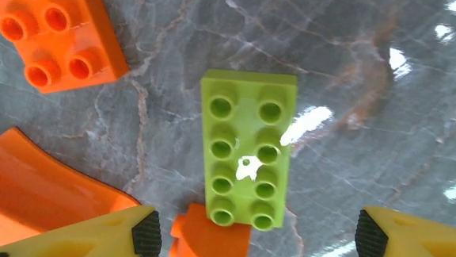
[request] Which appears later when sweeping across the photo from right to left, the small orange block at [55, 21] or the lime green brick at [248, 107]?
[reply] the small orange block
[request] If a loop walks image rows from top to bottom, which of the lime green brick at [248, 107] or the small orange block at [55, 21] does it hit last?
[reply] the lime green brick
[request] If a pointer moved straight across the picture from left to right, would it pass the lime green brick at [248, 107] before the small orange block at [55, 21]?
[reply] no
